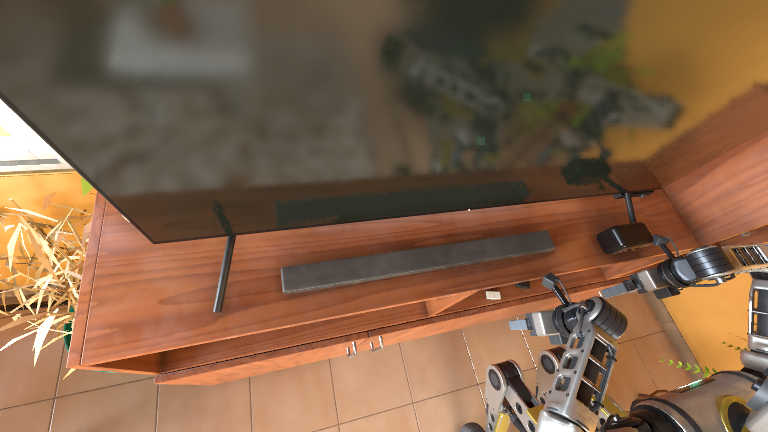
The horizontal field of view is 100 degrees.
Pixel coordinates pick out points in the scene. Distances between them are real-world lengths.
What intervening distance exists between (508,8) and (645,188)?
775 millimetres

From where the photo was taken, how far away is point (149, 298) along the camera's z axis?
21.79 inches

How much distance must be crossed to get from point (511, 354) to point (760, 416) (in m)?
1.12

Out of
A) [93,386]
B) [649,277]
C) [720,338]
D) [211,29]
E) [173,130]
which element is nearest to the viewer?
[211,29]

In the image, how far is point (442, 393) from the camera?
146.7 centimetres

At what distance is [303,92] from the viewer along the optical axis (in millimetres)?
317

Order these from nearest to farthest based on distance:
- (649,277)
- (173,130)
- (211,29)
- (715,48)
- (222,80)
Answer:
(211,29) < (222,80) < (173,130) < (715,48) < (649,277)

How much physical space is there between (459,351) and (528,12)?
1.55m

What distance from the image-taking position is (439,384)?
1482mm

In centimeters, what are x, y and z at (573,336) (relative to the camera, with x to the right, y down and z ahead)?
(33.6, 21.4, 57.3)

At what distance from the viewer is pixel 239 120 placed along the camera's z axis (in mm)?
330

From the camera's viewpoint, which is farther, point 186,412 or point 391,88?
point 186,412

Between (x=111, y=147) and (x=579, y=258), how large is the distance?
0.90 meters

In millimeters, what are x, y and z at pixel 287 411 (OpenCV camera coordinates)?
(-391, 792, 1312)

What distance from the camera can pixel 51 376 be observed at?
3.953 feet

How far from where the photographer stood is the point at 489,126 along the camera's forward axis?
17.12 inches

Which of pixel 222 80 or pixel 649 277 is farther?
pixel 649 277

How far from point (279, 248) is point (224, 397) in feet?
3.34

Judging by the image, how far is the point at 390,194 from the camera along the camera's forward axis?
1.789ft

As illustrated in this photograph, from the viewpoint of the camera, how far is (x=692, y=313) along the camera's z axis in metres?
1.75

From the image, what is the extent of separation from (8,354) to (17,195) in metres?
0.84

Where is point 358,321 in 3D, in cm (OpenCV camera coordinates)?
(-7.2, 29.9, 91.6)

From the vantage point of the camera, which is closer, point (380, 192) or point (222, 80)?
point (222, 80)
